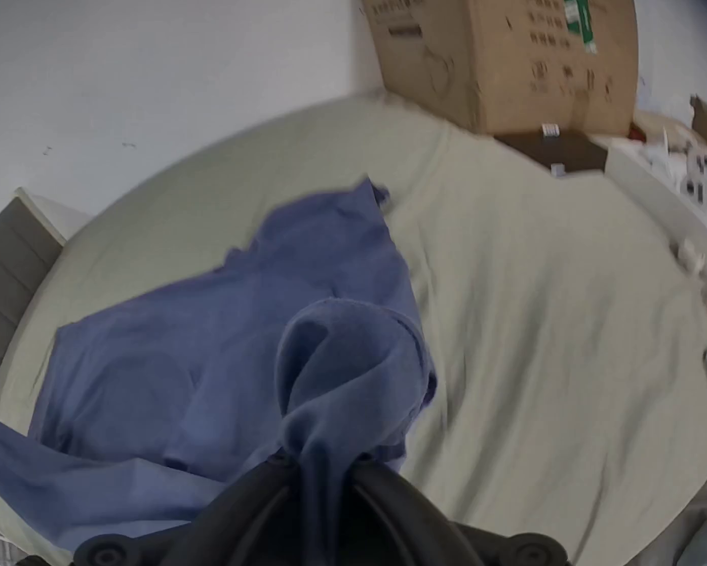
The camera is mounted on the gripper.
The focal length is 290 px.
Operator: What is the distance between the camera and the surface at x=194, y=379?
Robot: 22.9 centimetres
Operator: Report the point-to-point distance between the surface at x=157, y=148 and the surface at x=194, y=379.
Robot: 103.2 centimetres
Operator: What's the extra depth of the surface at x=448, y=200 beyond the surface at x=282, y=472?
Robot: 26.9 centimetres
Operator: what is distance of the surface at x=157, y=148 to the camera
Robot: 83.8 centimetres
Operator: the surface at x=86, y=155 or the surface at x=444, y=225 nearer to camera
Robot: The surface at x=444, y=225
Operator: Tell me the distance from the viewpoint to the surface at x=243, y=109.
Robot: 85.5 centimetres
